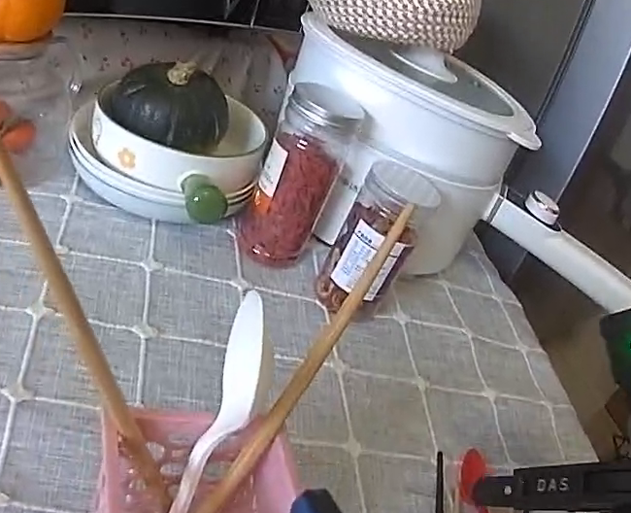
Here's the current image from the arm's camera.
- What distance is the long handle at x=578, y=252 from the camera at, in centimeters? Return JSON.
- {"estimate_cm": 53.9}
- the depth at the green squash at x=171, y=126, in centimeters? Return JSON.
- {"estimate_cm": 45.6}
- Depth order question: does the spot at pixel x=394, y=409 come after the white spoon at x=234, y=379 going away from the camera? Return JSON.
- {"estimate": true}
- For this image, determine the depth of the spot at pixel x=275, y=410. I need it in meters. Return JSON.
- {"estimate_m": 0.229}
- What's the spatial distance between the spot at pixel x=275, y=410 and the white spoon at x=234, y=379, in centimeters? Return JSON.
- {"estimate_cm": 2.3}
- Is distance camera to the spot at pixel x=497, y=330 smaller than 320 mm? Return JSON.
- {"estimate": false}
